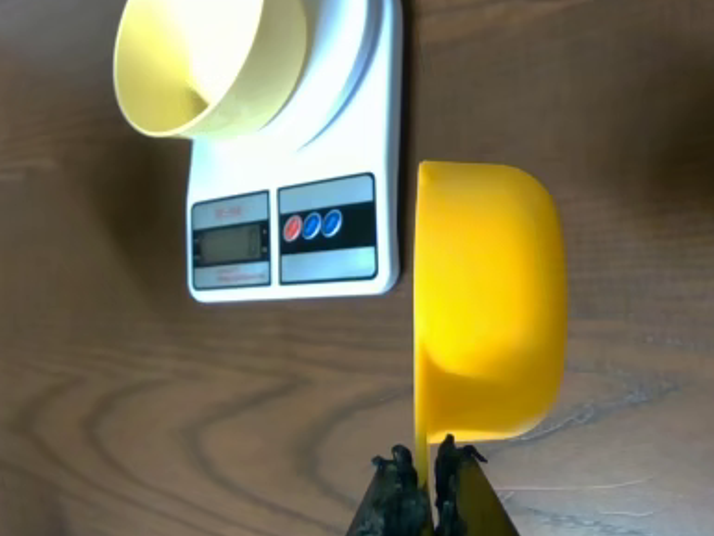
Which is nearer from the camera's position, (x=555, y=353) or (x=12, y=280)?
(x=555, y=353)

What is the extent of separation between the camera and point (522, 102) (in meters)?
0.293

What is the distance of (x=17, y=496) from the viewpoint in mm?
499

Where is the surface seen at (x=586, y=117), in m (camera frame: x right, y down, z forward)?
(0.107, -0.069, 0.272)

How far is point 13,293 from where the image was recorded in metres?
0.555

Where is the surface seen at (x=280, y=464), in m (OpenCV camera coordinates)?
(-0.042, 0.112, 0.344)

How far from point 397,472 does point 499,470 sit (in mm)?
206

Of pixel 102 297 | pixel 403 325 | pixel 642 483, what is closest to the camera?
pixel 642 483

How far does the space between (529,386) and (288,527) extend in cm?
27.5

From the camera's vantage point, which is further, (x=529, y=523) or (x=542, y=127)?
(x=542, y=127)

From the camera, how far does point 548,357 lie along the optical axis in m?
0.099

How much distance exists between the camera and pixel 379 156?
31.2cm

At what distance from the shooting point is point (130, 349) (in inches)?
17.42

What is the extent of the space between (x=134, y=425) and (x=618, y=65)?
375mm

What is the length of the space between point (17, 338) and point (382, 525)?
55.5 cm

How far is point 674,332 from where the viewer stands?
9.21 inches

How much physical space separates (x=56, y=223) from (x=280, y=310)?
10.77 inches

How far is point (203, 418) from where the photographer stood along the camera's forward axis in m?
0.388

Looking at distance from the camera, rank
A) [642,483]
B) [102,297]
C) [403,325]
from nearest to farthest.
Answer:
[642,483] < [403,325] < [102,297]

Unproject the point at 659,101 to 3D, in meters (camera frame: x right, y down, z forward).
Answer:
(0.132, -0.073, 0.253)

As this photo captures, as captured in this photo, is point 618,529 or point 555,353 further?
point 618,529

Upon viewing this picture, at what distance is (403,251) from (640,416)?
5.57 inches

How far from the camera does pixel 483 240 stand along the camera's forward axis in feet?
0.329
